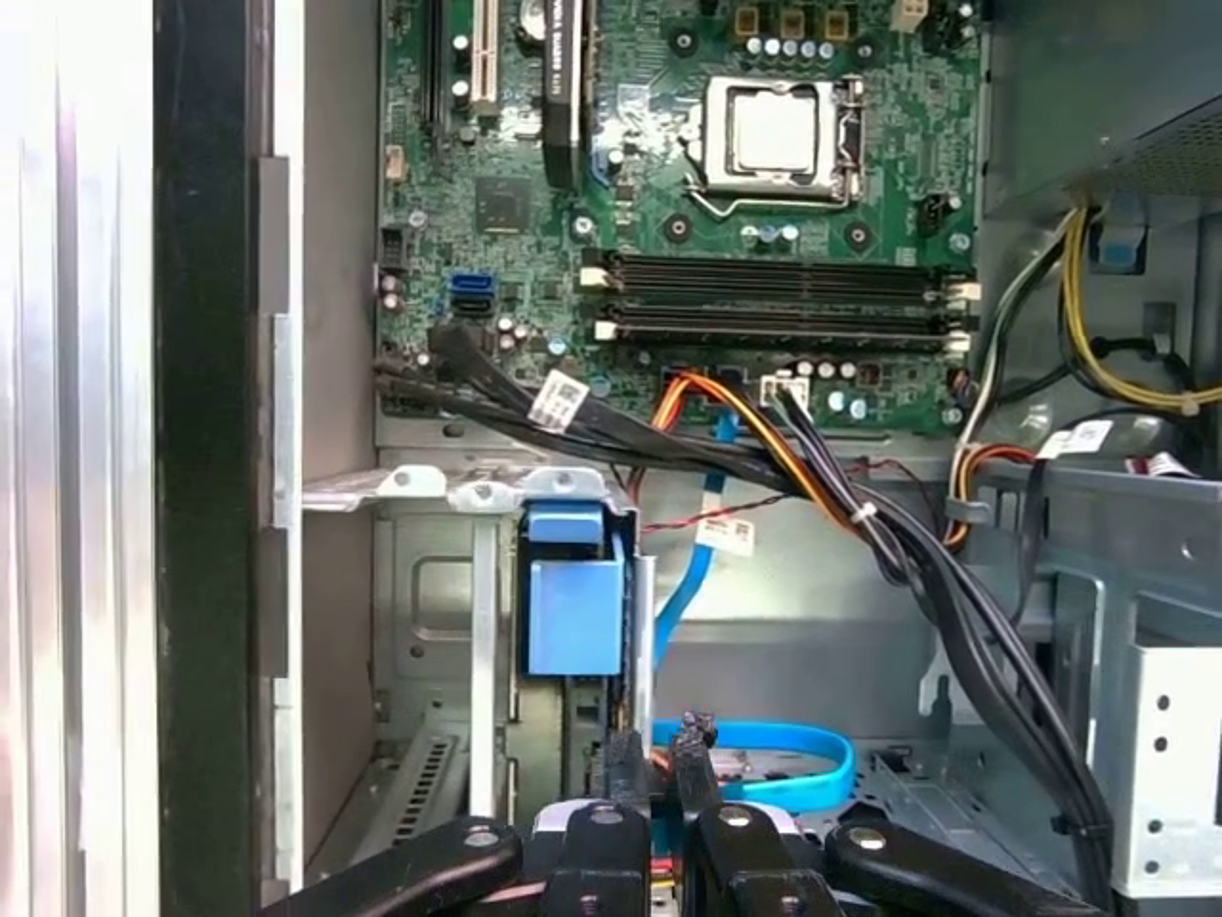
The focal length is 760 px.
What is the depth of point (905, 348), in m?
0.313
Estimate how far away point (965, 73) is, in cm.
31.0
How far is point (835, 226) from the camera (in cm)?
31.0
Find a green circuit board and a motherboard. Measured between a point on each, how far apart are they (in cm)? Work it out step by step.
Green circuit board: pixel (468, 201), depth: about 30.1 cm
Motherboard: pixel (638, 190), depth: about 30.5 cm
Offset in the image plane: about 6.8 cm
Depth offset = 30.5 - 30.1 = 0.4 cm
Total distance = sqrt(offset in the image plane^2 + depth offset^2) = sqrt(6.8^2 + 0.4^2) = 6.8 cm
